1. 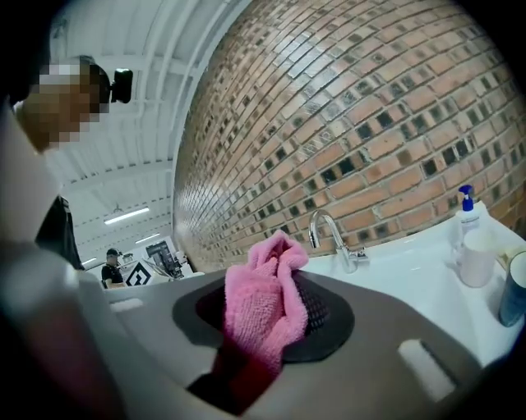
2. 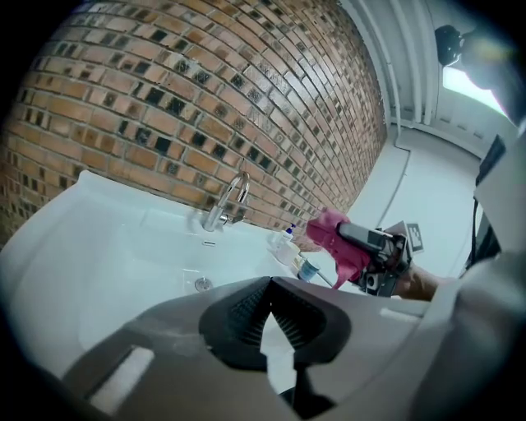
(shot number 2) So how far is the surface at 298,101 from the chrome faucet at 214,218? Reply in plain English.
The surface at 298,101 and the chrome faucet at 214,218 sit about 0.594 m from each other.
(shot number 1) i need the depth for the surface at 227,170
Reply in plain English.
By my estimate, the surface at 227,170 is 0.764 m from the camera.
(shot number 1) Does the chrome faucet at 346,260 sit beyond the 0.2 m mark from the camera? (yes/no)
Yes
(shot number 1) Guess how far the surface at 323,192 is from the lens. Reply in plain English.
From where the picture was taken, the surface at 323,192 is about 0.421 m away.
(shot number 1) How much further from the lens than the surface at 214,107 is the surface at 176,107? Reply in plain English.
Relative to the surface at 214,107, the surface at 176,107 is further back by 0.249 m.
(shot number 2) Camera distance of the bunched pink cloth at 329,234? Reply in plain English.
In camera coordinates, the bunched pink cloth at 329,234 has a depth of 0.192 m.
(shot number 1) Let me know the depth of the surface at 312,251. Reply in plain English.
The scene depth at the surface at 312,251 is 0.518 m.
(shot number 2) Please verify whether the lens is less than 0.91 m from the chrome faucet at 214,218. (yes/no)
Yes
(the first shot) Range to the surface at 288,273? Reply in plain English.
The distance from the camera to the surface at 288,273 is 0.085 m.
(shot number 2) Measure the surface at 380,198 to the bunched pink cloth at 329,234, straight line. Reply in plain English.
The vector from the surface at 380,198 to the bunched pink cloth at 329,234 has a length of 1.377 m.
